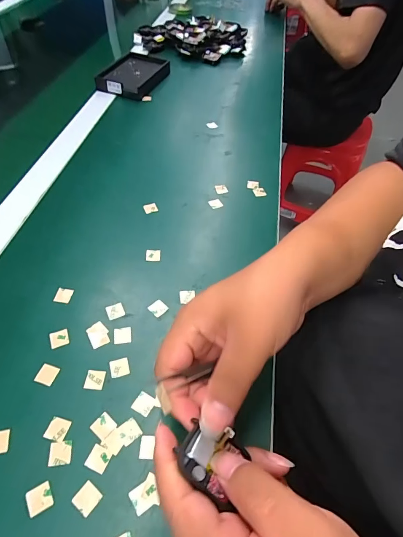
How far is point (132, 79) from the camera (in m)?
0.609
